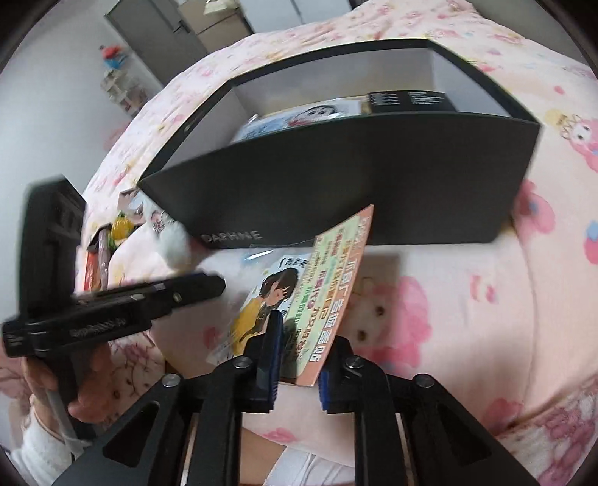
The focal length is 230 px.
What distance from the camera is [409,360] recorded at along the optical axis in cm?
12.4

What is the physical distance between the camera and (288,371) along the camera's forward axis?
3.62 inches

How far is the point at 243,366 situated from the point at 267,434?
10.9 cm

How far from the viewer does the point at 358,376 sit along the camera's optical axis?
0.224ft

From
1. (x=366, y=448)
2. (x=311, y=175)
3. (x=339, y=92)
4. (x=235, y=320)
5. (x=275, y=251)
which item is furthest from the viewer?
(x=339, y=92)

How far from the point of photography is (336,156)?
0.117m

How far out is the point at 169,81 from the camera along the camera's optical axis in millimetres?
2014

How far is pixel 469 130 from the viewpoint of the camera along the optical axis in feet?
0.265

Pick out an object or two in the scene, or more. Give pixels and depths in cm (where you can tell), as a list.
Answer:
- box [338, 179]: 13.1 cm
- bedspread [471, 301]: 12.5 cm
- orange booklet [338, 293]

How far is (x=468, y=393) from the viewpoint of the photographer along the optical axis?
0.096 m

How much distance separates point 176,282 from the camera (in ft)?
0.441

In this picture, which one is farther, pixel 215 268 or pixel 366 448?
pixel 215 268

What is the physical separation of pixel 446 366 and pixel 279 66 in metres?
0.374

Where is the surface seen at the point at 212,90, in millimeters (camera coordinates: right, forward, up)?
(-241, 530, 438)

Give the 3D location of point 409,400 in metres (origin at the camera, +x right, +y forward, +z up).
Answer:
(0.036, 0.057, -0.051)

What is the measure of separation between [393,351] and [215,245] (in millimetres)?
186

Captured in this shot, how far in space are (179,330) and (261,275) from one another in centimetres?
9.7

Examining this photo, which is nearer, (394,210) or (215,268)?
(394,210)
